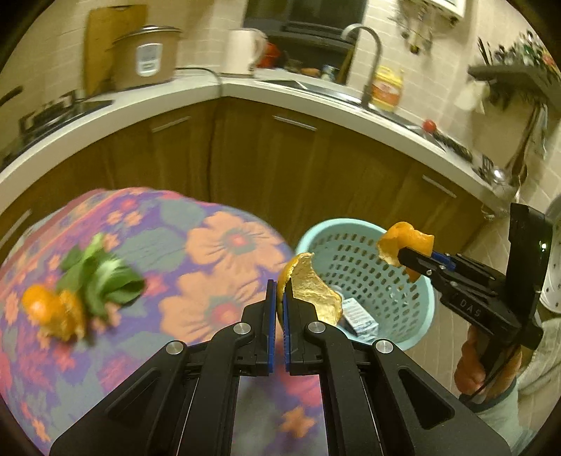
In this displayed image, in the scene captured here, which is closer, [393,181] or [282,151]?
[393,181]

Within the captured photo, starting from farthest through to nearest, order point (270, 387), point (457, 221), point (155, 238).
point (457, 221) → point (155, 238) → point (270, 387)

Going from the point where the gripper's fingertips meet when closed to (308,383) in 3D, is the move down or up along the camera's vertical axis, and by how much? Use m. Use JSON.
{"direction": "down", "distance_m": 0.099}

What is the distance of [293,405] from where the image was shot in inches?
5.57

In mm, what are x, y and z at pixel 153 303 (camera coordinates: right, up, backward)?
(-127, -71, -181)

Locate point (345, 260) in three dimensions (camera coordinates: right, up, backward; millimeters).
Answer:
(149, -64, -477)

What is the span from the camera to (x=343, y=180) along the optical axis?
2.212 ft

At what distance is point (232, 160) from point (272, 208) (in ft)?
0.821

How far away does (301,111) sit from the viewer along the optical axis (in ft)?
1.873

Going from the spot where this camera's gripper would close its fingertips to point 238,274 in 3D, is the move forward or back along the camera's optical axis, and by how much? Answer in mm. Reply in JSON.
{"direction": "forward", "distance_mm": 94}

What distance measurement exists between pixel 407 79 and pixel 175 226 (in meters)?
1.189

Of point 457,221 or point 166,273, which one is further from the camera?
point 457,221

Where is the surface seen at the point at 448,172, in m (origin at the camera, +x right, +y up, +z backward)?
(0.498, 0.181, -0.479)

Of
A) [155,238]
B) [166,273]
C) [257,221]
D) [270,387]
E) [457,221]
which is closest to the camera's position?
[270,387]

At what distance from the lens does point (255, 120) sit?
2.141 feet

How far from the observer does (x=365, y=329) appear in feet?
1.332

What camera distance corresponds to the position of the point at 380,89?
2.547ft

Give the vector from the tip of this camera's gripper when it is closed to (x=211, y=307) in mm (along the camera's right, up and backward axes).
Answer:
(-67, -38, -62)

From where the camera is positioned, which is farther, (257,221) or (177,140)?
(177,140)

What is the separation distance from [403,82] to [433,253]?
42.27 inches

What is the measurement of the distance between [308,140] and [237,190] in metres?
0.382

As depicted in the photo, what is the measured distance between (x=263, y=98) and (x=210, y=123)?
0.650 ft

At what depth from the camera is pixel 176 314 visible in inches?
7.10

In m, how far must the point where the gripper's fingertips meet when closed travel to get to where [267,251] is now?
0.125

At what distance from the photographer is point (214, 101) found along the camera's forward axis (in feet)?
1.919

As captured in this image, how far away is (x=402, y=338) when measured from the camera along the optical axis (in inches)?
11.23

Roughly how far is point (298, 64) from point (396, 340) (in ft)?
4.304
